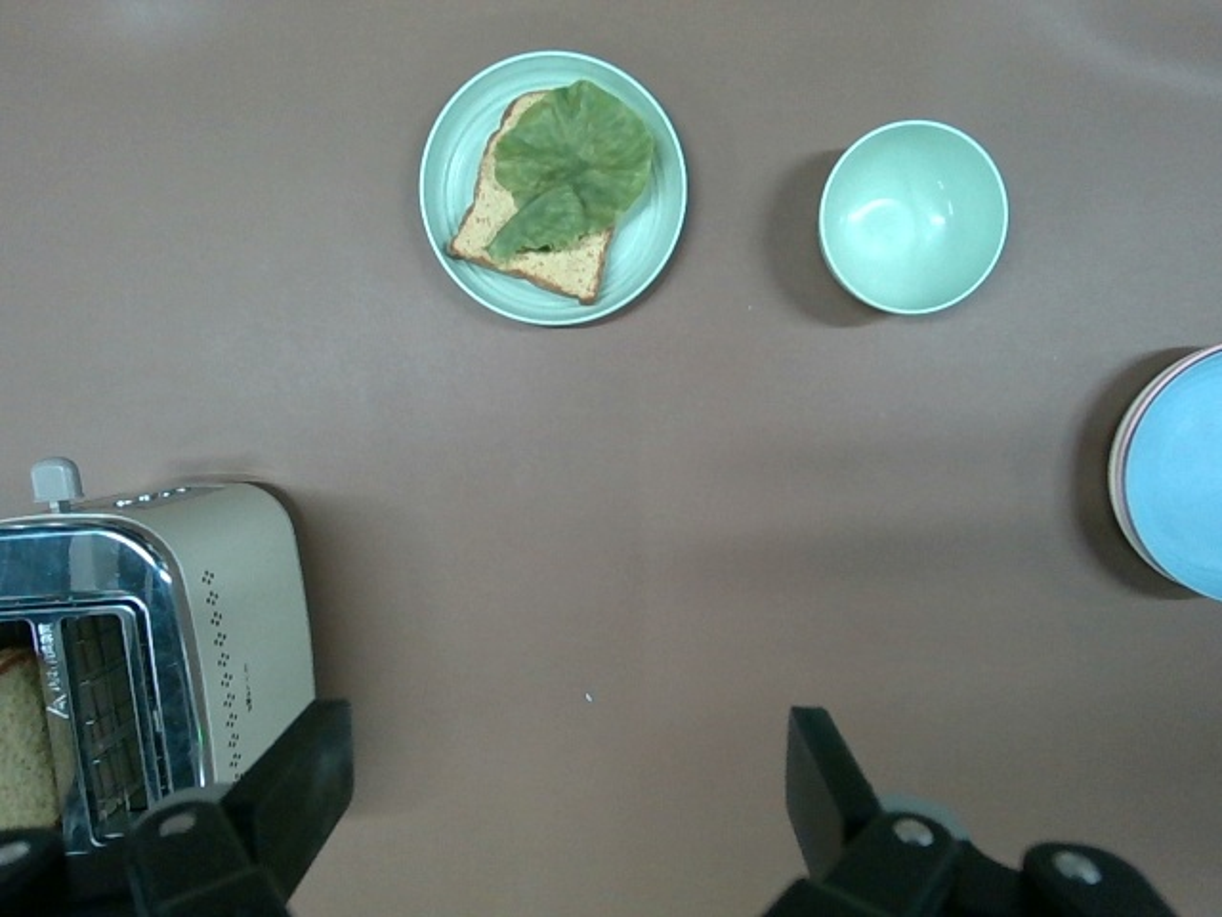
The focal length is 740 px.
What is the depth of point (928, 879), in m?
0.094
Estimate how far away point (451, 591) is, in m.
0.604
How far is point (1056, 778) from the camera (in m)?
0.623
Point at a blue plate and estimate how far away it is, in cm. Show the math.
Location: (1182, 476)
Edges: (1164, 369), (1164, 575)
Span in pixels = 575 − 369 = 206 px
Physical span ≈ 16.0 cm
Depth = focal length × physical span / span in pixels = 740 × 16.0 / 206 = 57.5 cm
